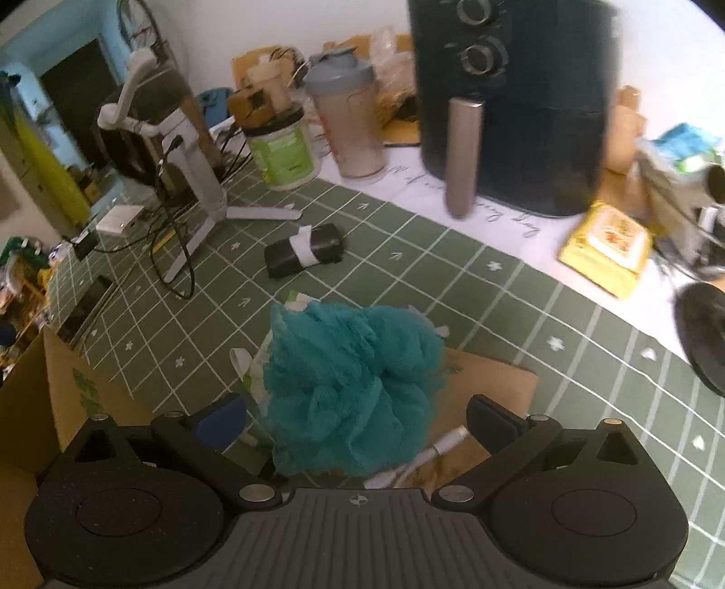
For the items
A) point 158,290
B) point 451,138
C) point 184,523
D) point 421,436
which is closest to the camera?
point 184,523

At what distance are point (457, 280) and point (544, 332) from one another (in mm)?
104

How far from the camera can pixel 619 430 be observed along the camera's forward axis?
0.07m

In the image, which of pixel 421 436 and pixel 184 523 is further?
pixel 421 436

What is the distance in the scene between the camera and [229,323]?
358 mm

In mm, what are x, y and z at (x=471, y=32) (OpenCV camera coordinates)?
(111, -277, 233)

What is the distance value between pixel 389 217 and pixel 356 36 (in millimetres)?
696

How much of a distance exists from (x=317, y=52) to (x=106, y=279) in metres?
0.92

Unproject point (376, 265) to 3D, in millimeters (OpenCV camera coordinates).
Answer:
(21, -55, 368)

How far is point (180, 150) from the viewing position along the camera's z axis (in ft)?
1.13

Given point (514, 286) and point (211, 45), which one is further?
point (211, 45)

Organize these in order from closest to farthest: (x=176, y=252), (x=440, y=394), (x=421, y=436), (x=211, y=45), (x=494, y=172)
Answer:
(x=421, y=436)
(x=440, y=394)
(x=494, y=172)
(x=176, y=252)
(x=211, y=45)

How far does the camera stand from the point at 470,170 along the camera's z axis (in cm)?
31.2

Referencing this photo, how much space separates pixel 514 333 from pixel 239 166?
22.66 inches

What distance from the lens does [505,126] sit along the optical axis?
11.64 inches

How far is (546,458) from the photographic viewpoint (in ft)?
0.23

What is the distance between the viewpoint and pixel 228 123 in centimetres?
77.7

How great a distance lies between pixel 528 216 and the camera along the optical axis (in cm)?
37.4

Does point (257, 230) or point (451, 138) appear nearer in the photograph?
point (451, 138)

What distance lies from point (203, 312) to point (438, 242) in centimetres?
28.6

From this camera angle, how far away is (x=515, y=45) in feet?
0.71

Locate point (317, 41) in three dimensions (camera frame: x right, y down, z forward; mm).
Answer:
(-125, -864, 807)

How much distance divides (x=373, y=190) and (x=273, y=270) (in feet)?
0.63
